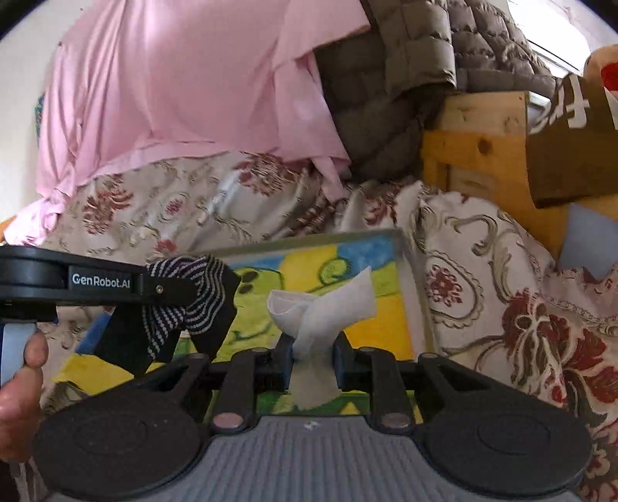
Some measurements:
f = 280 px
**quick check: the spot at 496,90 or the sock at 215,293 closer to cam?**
The sock at 215,293 is closer.

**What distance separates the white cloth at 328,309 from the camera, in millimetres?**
Roughly 118 mm.

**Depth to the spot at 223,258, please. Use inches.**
Maybe 15.4 in.

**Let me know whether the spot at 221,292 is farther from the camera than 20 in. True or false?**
false

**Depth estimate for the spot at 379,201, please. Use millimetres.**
Maybe 463 mm.

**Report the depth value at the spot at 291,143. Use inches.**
The spot at 291,143 sits about 22.1 in away.

